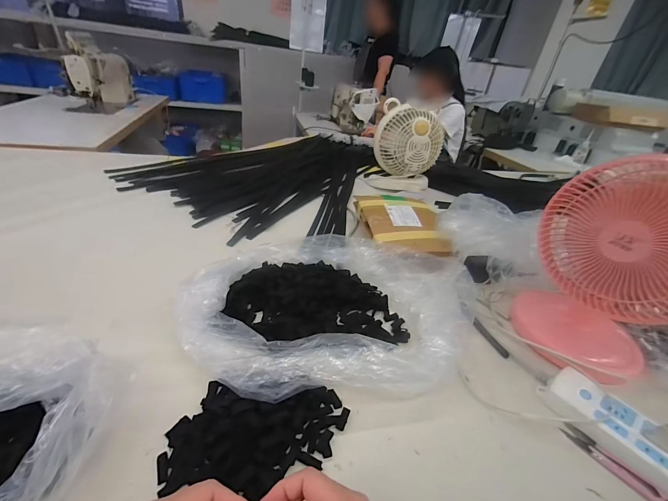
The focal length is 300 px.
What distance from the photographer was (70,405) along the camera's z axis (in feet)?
0.861

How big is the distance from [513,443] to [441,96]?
1889 mm

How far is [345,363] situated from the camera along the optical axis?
36.0 cm

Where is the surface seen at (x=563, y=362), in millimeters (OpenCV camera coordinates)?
(352, 172, 462)

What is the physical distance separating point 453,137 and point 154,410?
5.953 feet

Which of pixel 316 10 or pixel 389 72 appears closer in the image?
pixel 316 10

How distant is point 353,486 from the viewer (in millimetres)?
309

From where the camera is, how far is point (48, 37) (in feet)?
4.999

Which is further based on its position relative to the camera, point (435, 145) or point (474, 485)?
point (435, 145)

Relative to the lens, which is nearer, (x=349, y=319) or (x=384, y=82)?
(x=349, y=319)

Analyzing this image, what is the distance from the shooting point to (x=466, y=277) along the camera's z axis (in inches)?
20.31

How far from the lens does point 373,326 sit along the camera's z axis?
1.622ft

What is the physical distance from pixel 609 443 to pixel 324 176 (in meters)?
0.913

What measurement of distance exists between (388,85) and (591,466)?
8.580ft

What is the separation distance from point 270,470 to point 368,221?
496 mm

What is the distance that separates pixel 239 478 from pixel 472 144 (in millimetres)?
2052

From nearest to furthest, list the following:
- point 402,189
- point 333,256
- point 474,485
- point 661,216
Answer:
1. point 474,485
2. point 661,216
3. point 333,256
4. point 402,189

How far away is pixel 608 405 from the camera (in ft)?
1.273

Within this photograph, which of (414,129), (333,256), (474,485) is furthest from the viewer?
(414,129)

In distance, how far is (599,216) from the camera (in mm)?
422

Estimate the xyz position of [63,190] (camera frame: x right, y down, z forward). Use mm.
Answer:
(-679, -151, 754)

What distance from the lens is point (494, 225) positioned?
0.584 m

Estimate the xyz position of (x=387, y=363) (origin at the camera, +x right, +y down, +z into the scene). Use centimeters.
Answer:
(6.6, 13.9, 37.2)
